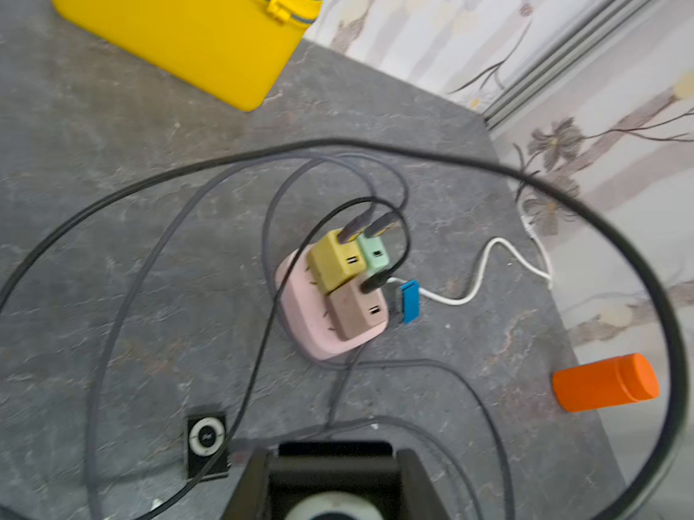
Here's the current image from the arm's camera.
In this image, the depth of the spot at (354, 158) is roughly 51.6 cm.
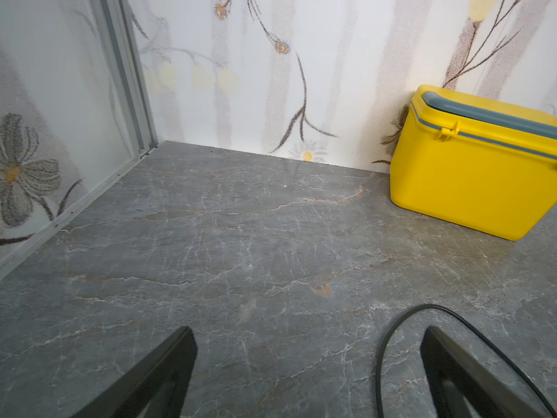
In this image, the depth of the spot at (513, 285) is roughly 25.1 cm.
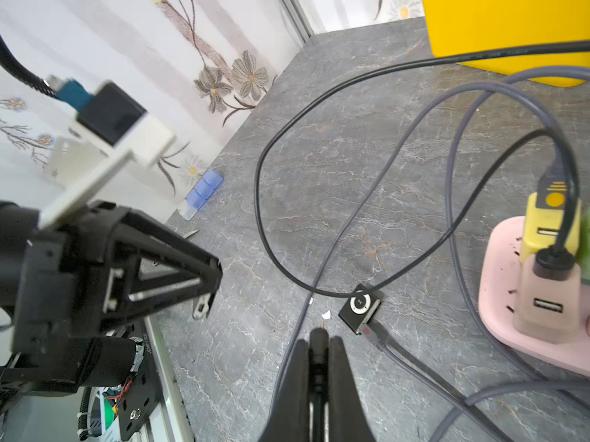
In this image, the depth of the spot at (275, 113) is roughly 58.4 cm.
